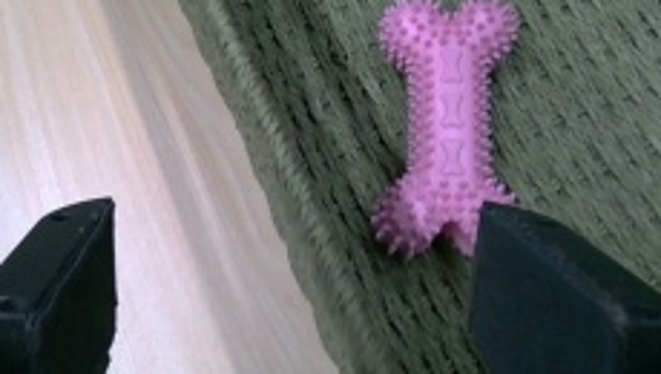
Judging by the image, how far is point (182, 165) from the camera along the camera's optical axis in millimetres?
296

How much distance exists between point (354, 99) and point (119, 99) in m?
0.119

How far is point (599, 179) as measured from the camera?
28.5cm

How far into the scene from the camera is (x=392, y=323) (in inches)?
10.45

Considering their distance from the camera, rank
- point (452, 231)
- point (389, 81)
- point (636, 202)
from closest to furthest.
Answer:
point (452, 231) → point (636, 202) → point (389, 81)

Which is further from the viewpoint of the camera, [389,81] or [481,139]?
[389,81]

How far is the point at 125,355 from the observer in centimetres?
26.7

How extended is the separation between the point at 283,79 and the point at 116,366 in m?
0.156

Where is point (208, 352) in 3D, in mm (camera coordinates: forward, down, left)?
(267, 72, 53)

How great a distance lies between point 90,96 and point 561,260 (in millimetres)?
278

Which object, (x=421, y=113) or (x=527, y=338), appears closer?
(x=527, y=338)

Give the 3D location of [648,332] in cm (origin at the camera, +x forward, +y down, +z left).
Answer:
(7.4, 1.6, -3.4)

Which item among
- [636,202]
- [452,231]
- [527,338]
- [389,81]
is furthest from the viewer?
[389,81]

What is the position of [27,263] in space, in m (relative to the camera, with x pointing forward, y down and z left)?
(0.076, 0.010, 0.039)

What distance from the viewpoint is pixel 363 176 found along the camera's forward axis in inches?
11.33

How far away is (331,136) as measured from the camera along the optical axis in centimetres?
29.6

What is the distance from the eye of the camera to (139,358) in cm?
26.7

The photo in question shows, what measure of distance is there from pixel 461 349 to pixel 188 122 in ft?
0.531

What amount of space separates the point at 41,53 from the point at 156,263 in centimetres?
13.8

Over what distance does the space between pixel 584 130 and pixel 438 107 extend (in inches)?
2.80

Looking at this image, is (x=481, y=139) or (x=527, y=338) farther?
(x=481, y=139)

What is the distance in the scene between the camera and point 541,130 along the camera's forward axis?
293 millimetres

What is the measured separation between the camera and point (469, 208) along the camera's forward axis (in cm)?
25.6
